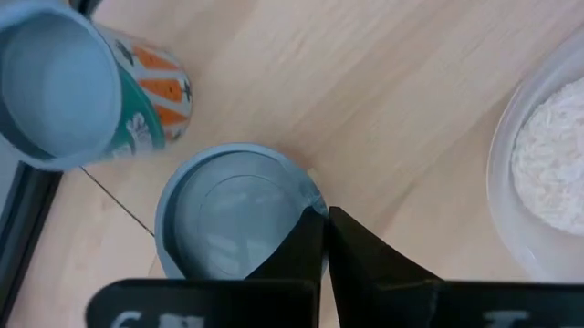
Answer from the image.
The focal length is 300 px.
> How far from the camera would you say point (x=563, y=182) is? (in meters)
0.176 meters
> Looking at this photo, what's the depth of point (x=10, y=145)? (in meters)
0.115 meters
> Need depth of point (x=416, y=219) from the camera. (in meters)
0.201 meters
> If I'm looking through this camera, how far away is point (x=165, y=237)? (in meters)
0.110 meters
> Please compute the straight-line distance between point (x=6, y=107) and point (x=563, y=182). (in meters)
0.283 meters
